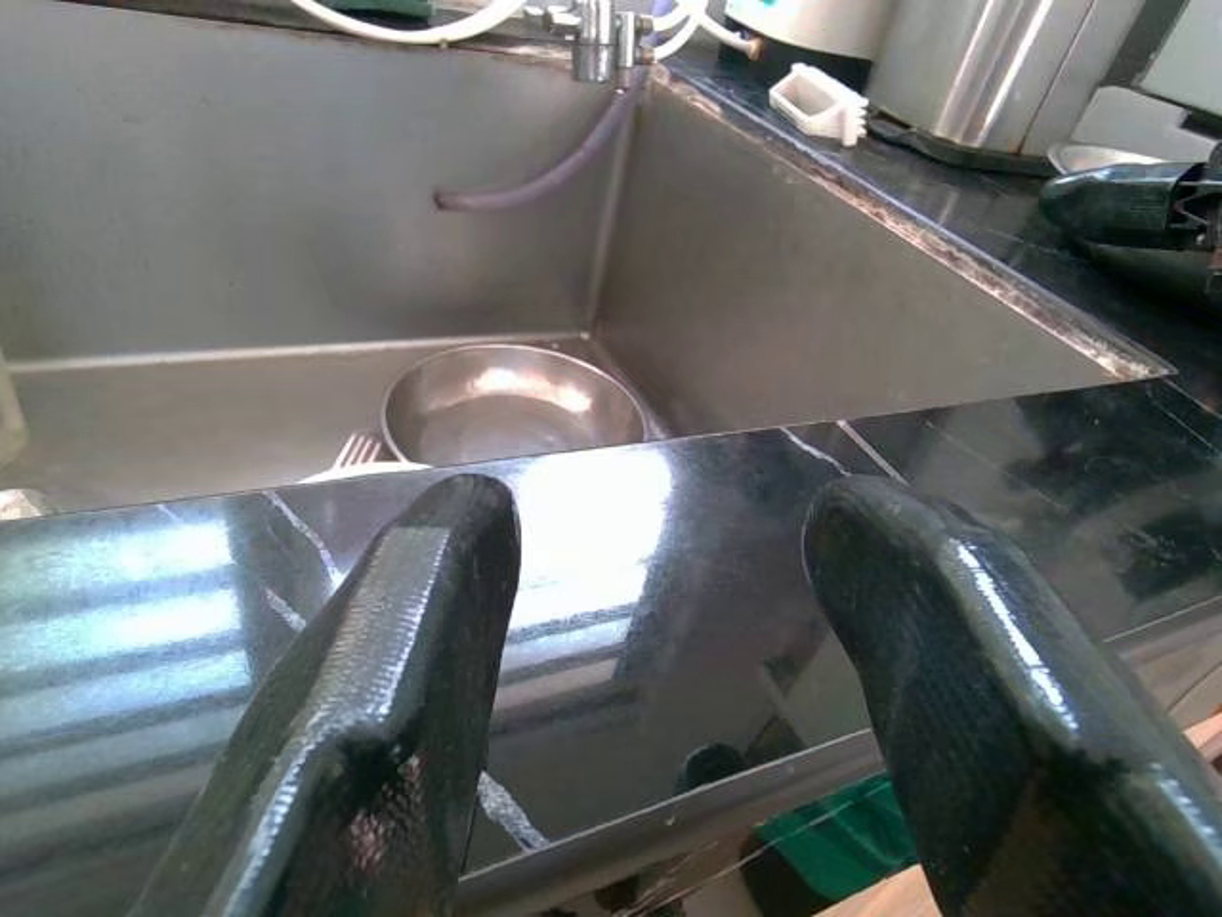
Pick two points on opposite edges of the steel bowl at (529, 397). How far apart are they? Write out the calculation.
Real span: about 16.9 cm
Edge pixels: (382, 415), (622, 386)
Span in the image = sqrt((622 - 382)^2 + (415 - 386)^2) = 242 px
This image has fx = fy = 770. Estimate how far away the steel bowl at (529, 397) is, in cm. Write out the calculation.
Depth = focal length * real span / span in the image = 770 * 16.9 / 242 = 53.8 cm
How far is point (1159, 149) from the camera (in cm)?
42.4
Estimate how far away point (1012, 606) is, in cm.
6.6
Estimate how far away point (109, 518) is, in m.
0.128
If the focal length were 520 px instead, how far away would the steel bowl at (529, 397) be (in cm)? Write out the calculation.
Depth = focal length * real span / span in the image = 520 * 16.9 / 242 = 36.3 cm
